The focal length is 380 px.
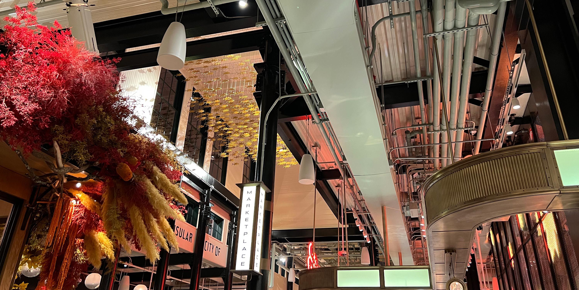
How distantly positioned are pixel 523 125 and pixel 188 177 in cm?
712

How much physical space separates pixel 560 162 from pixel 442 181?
27.4 inches

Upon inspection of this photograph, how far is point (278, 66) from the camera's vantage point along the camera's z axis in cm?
547

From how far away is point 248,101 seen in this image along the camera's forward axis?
8500 millimetres

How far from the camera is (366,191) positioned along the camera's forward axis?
715 cm

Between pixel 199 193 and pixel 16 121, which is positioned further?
pixel 199 193

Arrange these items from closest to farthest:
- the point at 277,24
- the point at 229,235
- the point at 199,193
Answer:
the point at 277,24 < the point at 199,193 < the point at 229,235

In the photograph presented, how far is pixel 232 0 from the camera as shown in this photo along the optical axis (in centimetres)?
366

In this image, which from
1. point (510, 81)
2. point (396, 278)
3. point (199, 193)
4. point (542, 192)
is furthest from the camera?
point (199, 193)

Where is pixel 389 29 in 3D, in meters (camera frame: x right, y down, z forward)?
(1.34, -1.54, 5.10)

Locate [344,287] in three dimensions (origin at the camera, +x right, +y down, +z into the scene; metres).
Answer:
(0.98, 2.53, 6.82)

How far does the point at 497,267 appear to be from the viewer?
12805mm

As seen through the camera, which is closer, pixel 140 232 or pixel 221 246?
pixel 140 232

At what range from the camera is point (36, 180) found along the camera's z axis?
2758 mm

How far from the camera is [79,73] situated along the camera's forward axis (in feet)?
8.29

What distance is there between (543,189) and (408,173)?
7.14 meters

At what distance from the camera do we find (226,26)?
5152mm

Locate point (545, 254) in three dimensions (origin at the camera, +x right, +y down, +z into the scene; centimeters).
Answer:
(461, 197, 689)

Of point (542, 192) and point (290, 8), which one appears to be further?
point (290, 8)

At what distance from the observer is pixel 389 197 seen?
7.37 meters

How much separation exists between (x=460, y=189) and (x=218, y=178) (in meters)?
8.91

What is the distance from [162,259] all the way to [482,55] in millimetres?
6933

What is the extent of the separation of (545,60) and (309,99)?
103 inches
